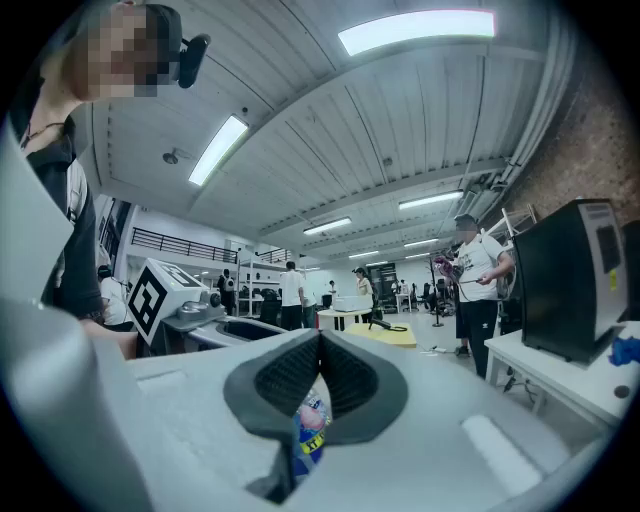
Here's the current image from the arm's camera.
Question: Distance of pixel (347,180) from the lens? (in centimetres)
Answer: Around 240 centimetres

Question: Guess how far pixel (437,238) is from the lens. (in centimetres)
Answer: Around 416 centimetres

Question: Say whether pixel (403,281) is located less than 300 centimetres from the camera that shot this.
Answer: No

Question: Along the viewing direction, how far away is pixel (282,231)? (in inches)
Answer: Around 154 inches

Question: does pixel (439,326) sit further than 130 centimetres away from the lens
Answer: Yes

